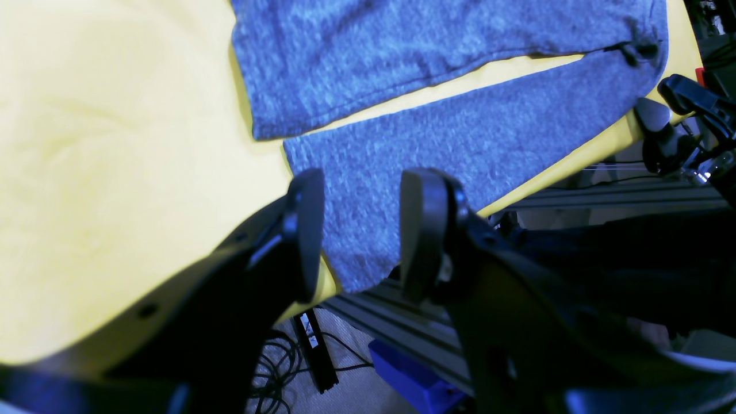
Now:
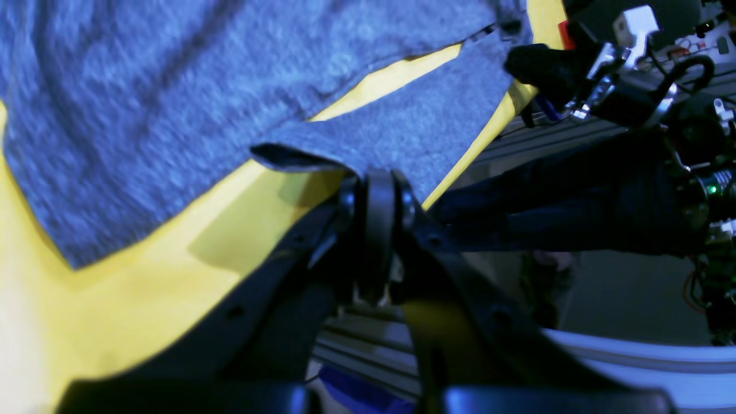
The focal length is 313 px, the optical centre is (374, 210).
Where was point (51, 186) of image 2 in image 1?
[261, 73]
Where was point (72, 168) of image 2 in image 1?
[276, 66]
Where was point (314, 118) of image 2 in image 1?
[436, 86]
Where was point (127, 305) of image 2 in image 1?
[276, 177]
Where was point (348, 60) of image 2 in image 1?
[477, 42]
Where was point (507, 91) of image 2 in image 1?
[626, 113]
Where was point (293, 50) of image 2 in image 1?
[433, 26]
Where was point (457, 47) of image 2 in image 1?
[582, 56]
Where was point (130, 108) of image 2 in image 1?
[314, 40]
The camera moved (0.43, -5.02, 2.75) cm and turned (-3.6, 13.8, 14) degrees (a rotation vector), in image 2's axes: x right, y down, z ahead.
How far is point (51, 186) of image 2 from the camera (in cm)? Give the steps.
In image 1: (261, 73)
Lens distortion: small
With the camera's turn undone = (261, 73) rotated by (3.6, -13.8, -14) degrees = (121, 74)
Shift in y = 74 - 186 = -112 px
Pixels from centre = 74 - 210 = -136 px
Depth = (focal length * move down - pixels from centre * move ahead) / shift = (313 * (-5.02) - (-136) * 2.75) / (-112) = (-1571.26 - (-374)) / (-112) = -1197.26 / (-112) = 10.7 cm
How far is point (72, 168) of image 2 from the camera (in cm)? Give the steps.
In image 1: (276, 66)
Lens distortion: small
With the camera's turn undone = (276, 66) rotated by (3.6, -13.8, -14) degrees = (138, 63)
Shift in y = 63 - 168 = -105 px
Pixels from centre = 63 - 210 = -147 px
Depth = (focal length * move down - pixels from centre * move ahead) / shift = (313 * (-5.02) - (-147) * 2.75) / (-105) = (-1571.26 - (-404.25)) / (-105) = -1167.01 / (-105) = 11.1 cm
